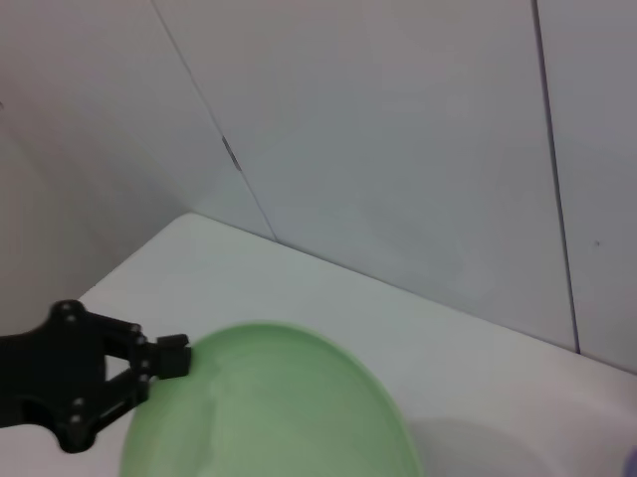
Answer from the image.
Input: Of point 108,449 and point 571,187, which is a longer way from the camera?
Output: point 108,449
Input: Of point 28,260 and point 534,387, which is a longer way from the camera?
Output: point 28,260
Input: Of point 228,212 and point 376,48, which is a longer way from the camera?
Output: point 228,212
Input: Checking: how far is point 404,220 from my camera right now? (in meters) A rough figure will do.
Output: 0.54
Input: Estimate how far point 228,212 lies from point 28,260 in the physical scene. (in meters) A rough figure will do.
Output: 0.47
